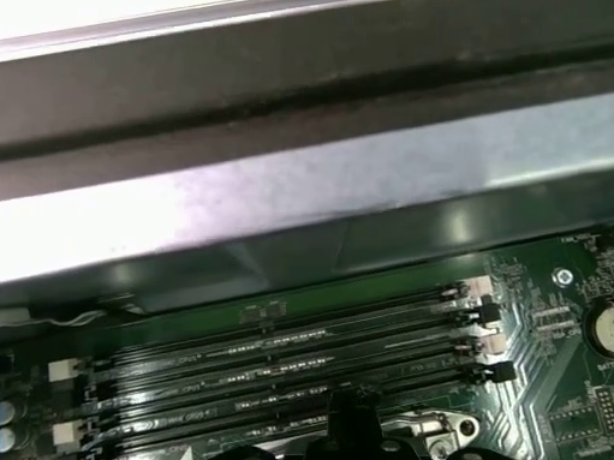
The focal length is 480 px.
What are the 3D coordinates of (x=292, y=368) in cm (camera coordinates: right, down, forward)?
(-0.5, 5.2, 18.1)

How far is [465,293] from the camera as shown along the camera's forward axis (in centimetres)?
17.5

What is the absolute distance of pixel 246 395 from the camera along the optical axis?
179mm

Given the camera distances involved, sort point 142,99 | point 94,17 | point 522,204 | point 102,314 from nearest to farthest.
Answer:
point 142,99 → point 522,204 → point 102,314 → point 94,17

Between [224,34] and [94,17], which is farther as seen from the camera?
[94,17]

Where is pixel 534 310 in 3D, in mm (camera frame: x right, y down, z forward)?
(91, 32, 186)

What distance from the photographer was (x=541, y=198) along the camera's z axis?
0.116m

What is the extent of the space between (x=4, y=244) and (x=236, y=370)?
0.152m

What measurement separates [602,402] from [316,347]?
113 millimetres

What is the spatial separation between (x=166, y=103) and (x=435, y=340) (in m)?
0.162

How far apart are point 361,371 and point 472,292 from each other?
5.1 cm

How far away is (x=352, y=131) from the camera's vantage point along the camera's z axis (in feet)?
0.132

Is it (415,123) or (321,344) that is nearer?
(415,123)

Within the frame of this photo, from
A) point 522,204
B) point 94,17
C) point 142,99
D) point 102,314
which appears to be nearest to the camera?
point 142,99

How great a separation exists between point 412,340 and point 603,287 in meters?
0.082

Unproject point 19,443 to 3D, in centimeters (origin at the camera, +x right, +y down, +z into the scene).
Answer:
(-10.4, 7.7, 17.6)

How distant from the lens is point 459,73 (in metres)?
0.040

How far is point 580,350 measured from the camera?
182 millimetres

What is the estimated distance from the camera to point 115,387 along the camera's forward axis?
0.178 m

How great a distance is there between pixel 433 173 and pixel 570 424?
0.182 meters

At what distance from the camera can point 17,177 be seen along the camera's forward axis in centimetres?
4.0

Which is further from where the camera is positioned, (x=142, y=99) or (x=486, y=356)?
(x=486, y=356)

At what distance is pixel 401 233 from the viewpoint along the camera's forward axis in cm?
13.1
